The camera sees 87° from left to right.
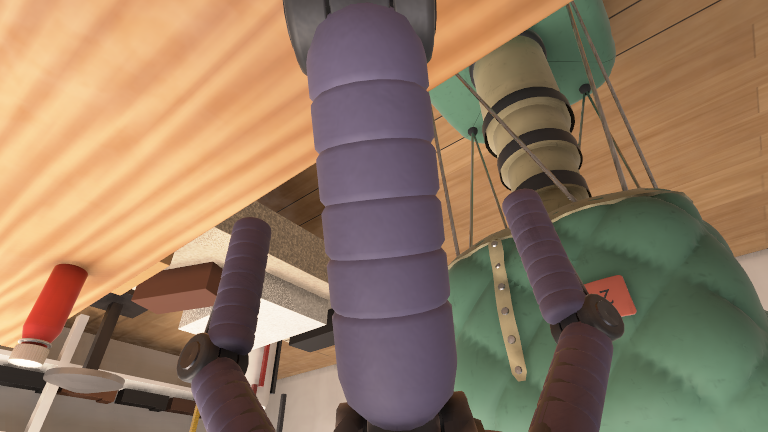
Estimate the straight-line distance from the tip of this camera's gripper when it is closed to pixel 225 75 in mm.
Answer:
156

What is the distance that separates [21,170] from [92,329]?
3197mm

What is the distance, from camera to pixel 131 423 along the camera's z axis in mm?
2757

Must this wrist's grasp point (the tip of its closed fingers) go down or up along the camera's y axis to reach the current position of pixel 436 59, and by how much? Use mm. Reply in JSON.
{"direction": "up", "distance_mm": 69}

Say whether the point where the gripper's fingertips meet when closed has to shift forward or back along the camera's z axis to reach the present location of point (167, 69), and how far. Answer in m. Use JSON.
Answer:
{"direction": "forward", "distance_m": 0.105}

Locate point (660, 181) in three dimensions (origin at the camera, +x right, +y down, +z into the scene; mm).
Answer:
(1102, -137, 1623)

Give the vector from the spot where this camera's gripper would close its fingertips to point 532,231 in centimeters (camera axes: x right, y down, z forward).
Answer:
(5.1, 2.6, 0.3)

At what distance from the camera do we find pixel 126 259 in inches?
16.17

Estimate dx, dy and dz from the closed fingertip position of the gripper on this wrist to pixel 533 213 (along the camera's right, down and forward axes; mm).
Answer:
(52, 20, 7)

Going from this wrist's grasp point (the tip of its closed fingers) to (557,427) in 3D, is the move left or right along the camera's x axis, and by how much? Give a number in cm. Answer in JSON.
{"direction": "right", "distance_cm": 3.9}

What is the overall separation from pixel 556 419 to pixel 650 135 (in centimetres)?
163.8

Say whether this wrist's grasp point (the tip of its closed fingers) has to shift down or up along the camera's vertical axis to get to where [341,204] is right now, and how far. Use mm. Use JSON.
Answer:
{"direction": "down", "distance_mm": 19}

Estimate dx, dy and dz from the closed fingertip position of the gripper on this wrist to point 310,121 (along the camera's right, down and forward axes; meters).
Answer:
(-0.047, -0.042, 0.138)

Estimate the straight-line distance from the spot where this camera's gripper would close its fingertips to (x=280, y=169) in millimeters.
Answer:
191

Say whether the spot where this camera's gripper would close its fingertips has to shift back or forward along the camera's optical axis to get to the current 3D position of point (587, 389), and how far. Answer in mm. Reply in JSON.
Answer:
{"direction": "back", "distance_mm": 34}

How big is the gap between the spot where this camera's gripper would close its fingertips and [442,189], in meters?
1.540

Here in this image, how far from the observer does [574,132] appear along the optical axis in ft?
4.623

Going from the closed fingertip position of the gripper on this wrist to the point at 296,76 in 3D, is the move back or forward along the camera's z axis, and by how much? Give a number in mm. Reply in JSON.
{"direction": "forward", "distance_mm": 110}

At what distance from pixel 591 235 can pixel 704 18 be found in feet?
3.401

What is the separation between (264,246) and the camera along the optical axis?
0.473 feet
